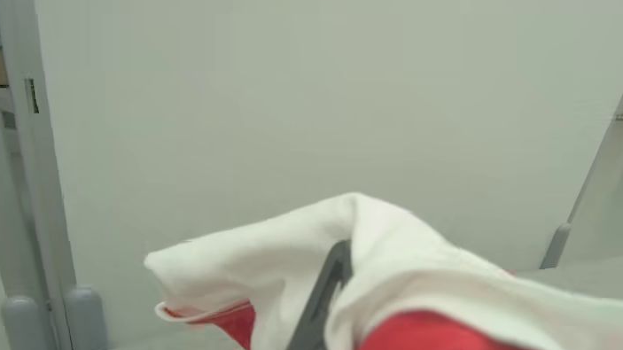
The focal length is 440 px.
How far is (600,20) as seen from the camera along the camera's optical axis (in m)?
0.748

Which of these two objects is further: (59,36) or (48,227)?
(48,227)

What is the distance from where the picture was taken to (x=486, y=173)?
79.0cm

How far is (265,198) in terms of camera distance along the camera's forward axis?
2.126ft

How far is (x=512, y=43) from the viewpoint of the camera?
701 millimetres

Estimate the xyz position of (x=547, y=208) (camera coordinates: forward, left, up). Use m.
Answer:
(0.899, -0.513, -0.068)

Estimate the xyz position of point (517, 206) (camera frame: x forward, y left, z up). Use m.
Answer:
(0.858, -0.424, -0.061)

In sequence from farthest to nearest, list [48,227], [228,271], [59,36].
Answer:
[48,227] → [59,36] → [228,271]

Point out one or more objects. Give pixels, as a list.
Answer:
- clothing (425, 291)

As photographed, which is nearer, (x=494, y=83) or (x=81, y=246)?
(x=81, y=246)

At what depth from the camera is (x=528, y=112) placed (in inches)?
30.30

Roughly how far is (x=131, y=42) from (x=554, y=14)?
62.6 centimetres

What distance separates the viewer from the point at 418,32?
0.637 meters

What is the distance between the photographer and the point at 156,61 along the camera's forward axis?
53.5 centimetres

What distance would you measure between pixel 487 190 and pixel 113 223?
25.18 inches

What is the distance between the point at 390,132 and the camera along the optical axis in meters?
0.683

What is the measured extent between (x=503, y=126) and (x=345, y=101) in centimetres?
31.8

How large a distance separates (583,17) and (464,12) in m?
0.248
